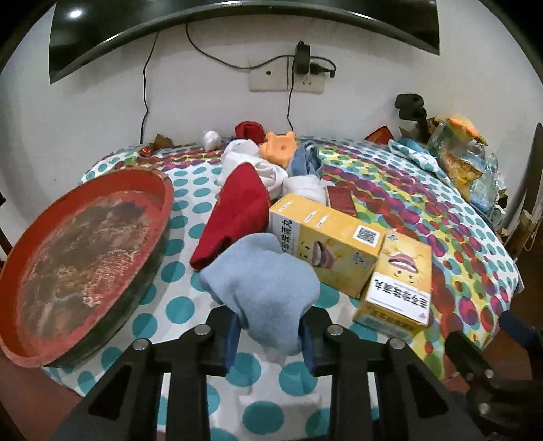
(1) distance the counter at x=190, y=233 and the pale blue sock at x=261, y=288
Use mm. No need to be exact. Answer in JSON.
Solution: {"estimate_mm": 150}
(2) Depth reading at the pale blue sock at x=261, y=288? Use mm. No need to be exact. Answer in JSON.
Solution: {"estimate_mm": 88}
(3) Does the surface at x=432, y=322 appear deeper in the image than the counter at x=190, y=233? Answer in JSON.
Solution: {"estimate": false}
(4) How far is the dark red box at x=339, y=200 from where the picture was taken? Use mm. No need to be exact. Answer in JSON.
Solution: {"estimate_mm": 204}
